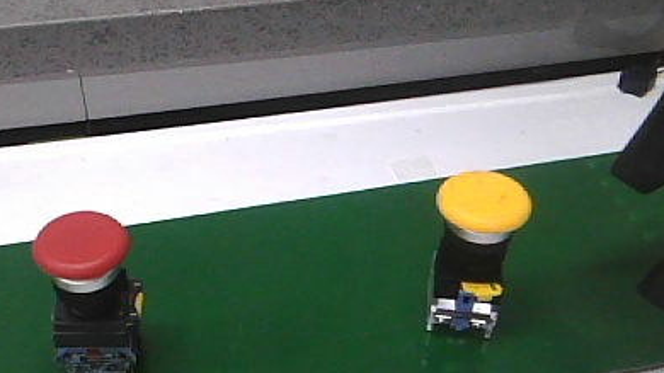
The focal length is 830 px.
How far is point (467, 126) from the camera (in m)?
0.621
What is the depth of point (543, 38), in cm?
64.1
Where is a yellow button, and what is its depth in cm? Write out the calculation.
Pixel: (475, 201)
Endpoints: (438, 202), (530, 202)
Size in the image = 530 − 438 = 92 px
Physical size ≈ 3.7 cm
Distance = focal length × physical size ÷ size in the image = 830 × 3.7 ÷ 92 = 33.4 cm
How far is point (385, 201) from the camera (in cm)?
45.7
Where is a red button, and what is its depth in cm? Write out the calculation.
Pixel: (82, 244)
Endpoints: (33, 246), (130, 246)
Size in the image = 130 − 33 = 97 px
Physical size ≈ 3.8 cm
Distance = focal length × physical size ÷ size in the image = 830 × 3.8 ÷ 97 = 32.5 cm
